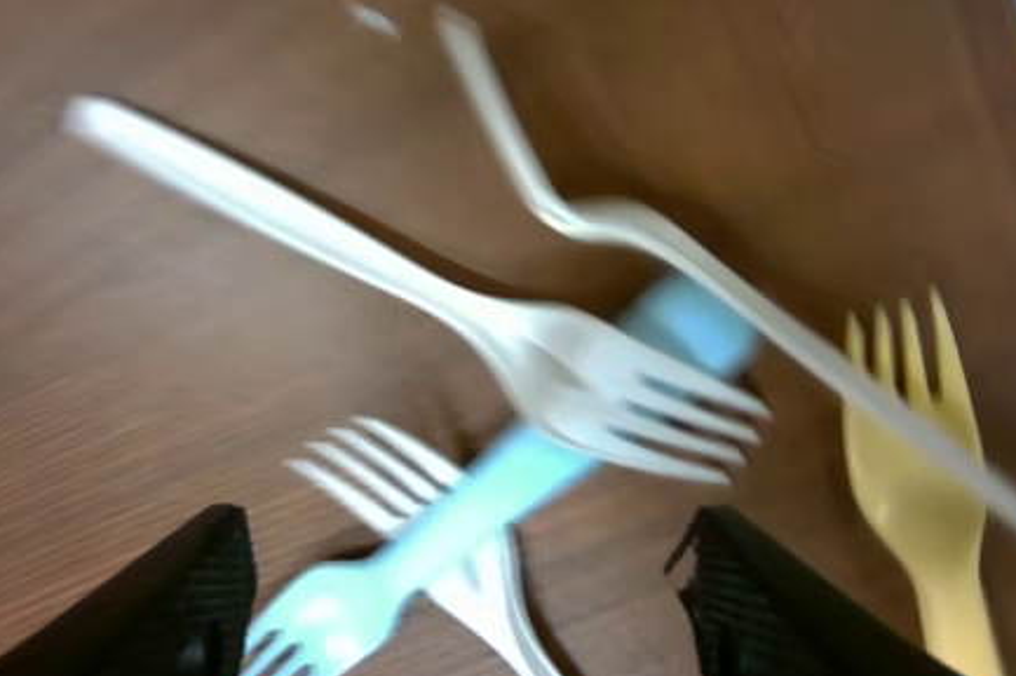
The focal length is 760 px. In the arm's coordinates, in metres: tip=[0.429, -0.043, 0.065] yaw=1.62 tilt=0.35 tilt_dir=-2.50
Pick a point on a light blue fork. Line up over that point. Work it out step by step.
Light blue fork: at (500, 505)
Where the gripper would land: (536, 381)
Error right in the picture ≈ -0.007 m
Error up in the picture ≈ -0.030 m
Picture right, in the arm's axes = (cos(yaw), sin(yaw)) = (cos(1.62), sin(1.62)) = (-0.049, 0.999)
Picture up, in the arm's axes = (-sin(yaw), cos(yaw)) = (-0.999, -0.049)
Move = error right × picture right + error up × picture up = -0.007 × (-0.049, 0.999) + (-0.030) × (-0.999, -0.049) = (0.030, -0.006) m
Goal = tip + move = (0.429, -0.043) + (0.030, -0.006) = (0.459, -0.049) m
Length of the move = √(0.030² + (-0.006)²) = 0.031 m
Lined up already (within 0.02 m)? 0.031 ≥ 0.02, so no
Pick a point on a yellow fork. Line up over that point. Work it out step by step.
Yellow fork: at (923, 468)
Where the gripper would land: (536, 381)
Error right in the picture ≈ 0.078 m
Error up in the picture ≈ -0.014 m
Picture right, in the arm's axes = (cos(yaw), sin(yaw)) = (cos(1.62), sin(1.62)) = (-0.049, 0.999)
Picture up, in the arm's axes = (-sin(yaw), cos(yaw)) = (-0.999, -0.049)
Move = error right × picture right + error up × picture up = 0.078 × (-0.049, 0.999) + (-0.014) × (-0.999, -0.049) = (0.010, 0.079) m
Goal = tip + move = (0.429, -0.043) + (0.010, 0.079) = (0.439, 0.036) m
Length of the move = √(0.010² + 0.079²) = 0.080 m
Lined up already (within 0.02 m)? 0.080 ≥ 0.02, so no
